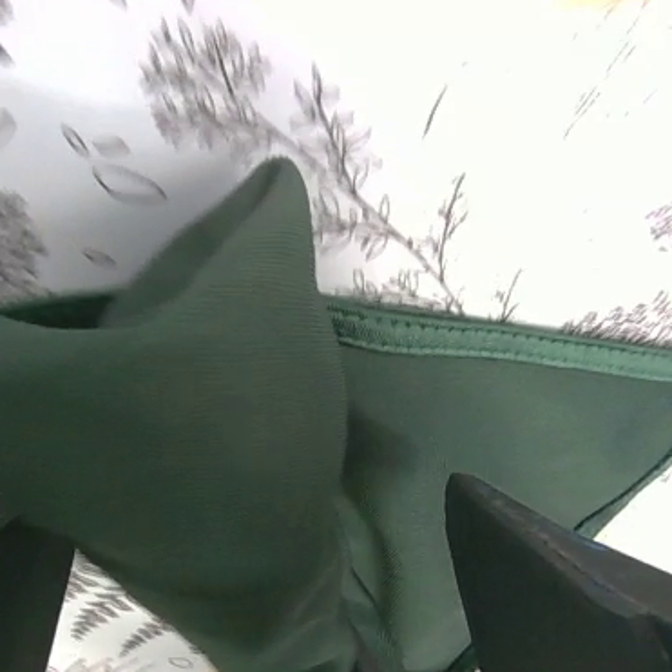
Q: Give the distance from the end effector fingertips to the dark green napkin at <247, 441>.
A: 4.4 centimeters
